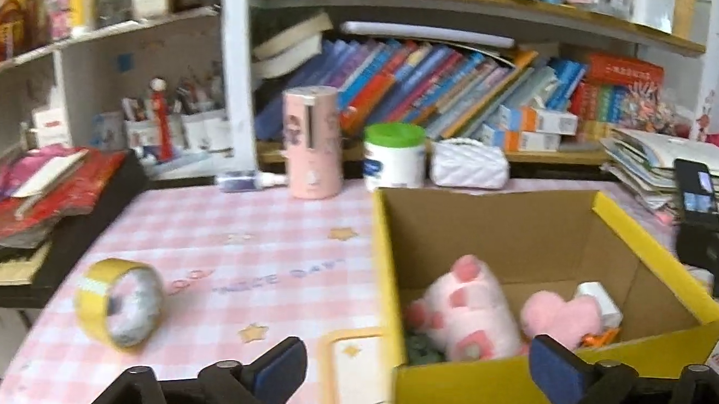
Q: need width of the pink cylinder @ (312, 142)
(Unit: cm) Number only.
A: 8.6
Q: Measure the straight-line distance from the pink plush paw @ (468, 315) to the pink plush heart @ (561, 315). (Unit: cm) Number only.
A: 9.2
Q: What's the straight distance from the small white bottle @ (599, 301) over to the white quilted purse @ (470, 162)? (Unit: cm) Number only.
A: 35.7
